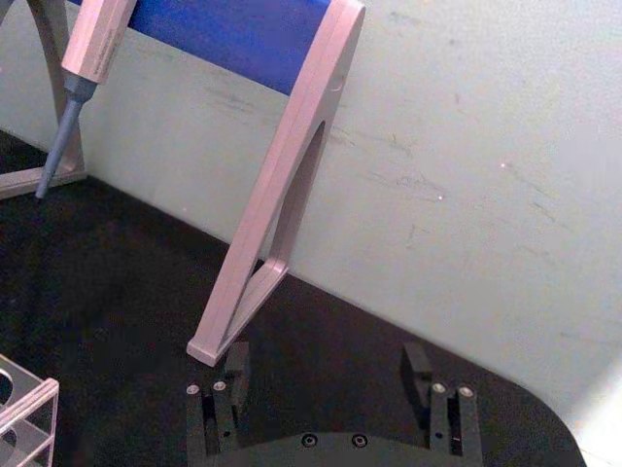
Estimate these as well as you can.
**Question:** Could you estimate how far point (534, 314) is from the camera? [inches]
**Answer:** I'd estimate 15.6 in.

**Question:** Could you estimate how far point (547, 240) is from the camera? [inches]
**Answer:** I'd estimate 14.5 in.

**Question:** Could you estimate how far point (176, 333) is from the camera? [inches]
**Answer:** I'd estimate 12.2 in.

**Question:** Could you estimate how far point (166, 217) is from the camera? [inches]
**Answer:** I'd estimate 18.0 in.

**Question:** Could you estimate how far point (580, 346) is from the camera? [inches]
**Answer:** I'd estimate 15.5 in.

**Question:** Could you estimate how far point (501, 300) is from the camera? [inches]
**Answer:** I'd estimate 15.7 in.

